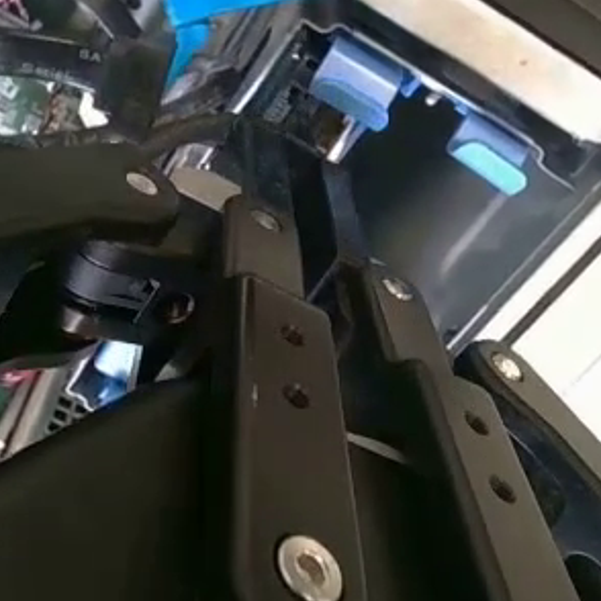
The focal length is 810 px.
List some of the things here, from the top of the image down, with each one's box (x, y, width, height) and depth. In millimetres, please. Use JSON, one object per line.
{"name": "blue plastic latch", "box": [309, 35, 98, 96], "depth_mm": 158}
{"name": "blue plastic latch", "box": [448, 114, 83, 82], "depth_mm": 157}

